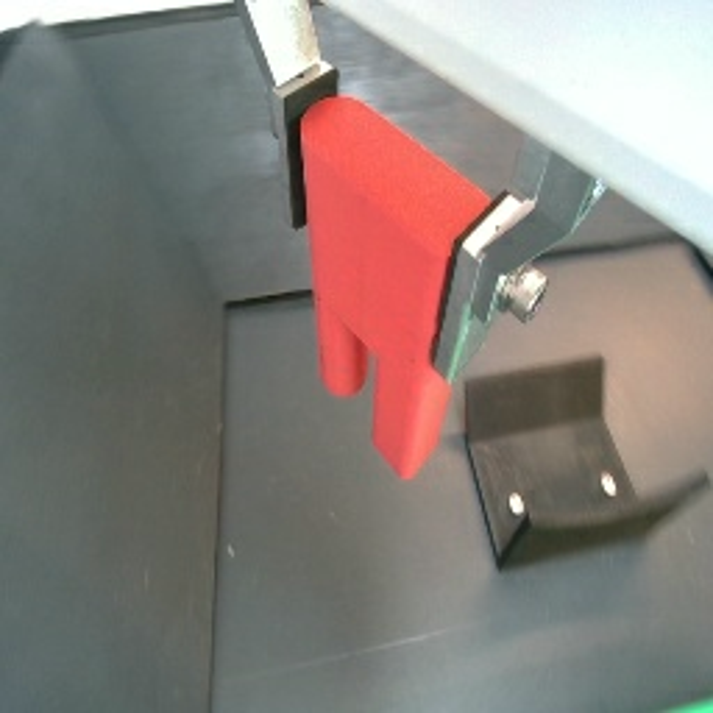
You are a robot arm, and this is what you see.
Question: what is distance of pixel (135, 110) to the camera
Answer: approx. 402 mm

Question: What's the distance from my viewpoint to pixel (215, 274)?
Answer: approx. 428 mm

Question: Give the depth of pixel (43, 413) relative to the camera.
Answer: approx. 265 mm

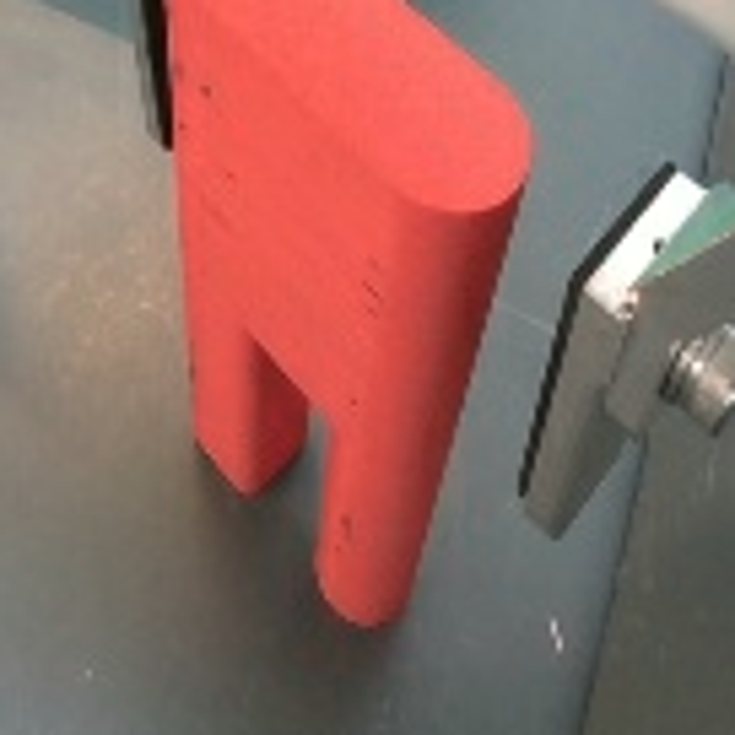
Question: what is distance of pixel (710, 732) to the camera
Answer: approx. 160 mm

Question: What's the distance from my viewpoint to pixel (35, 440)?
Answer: approx. 204 mm

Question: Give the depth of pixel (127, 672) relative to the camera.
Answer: approx. 181 mm

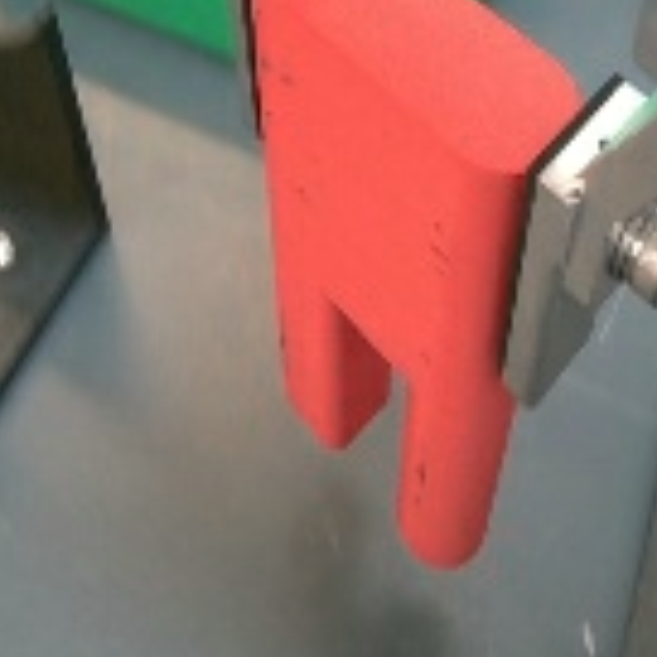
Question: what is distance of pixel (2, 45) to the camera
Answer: approx. 244 mm

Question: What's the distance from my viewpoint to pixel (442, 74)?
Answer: approx. 120 mm

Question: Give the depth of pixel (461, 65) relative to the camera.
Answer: approx. 121 mm

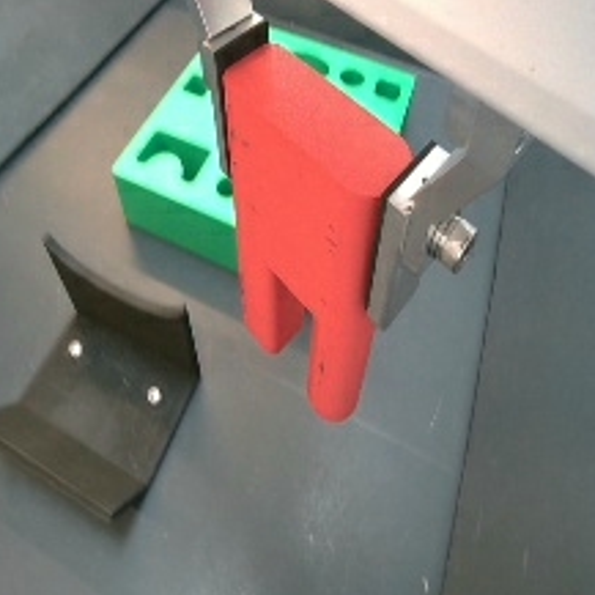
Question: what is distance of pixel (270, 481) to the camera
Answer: approx. 314 mm

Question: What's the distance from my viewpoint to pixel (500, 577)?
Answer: approx. 257 mm

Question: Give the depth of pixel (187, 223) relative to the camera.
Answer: approx. 382 mm

